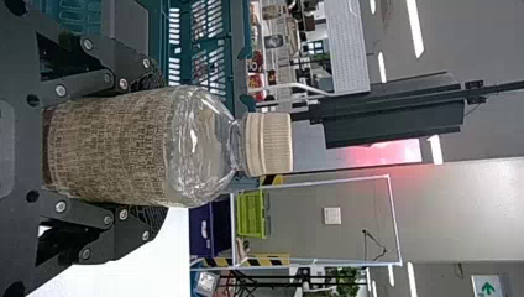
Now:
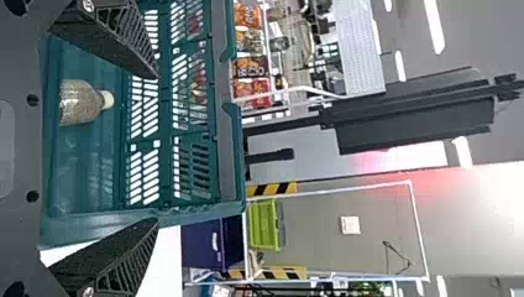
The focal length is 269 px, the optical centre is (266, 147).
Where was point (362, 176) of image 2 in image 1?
[344, 170]
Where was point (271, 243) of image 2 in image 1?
[257, 231]
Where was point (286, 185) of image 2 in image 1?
[272, 177]
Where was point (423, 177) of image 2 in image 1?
[400, 172]
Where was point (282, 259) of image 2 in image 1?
[267, 247]
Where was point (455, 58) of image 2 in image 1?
[433, 64]
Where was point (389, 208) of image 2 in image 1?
[369, 200]
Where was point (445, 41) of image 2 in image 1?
[424, 46]
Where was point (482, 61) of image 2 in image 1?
[456, 67]
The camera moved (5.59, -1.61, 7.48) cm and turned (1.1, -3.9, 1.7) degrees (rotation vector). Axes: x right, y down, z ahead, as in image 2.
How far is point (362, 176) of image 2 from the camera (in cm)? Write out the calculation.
In image 1: (344, 170)
Lens distortion: small
Without the rotation = (344, 170) rotated by (-1.1, 3.9, -1.7) degrees = (365, 173)
Parallax in x = 365 - 362 = 3 px, too small to triangulate
Depth ≈ 201.0 cm
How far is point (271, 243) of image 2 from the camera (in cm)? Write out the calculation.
In image 1: (257, 231)
Lens distortion: small
Without the rotation = (257, 231) rotated by (-1.1, 3.9, -1.7) degrees = (278, 237)
Parallax in x = 278 - 271 = 7 px, too small to triangulate
Depth ≈ 183.6 cm
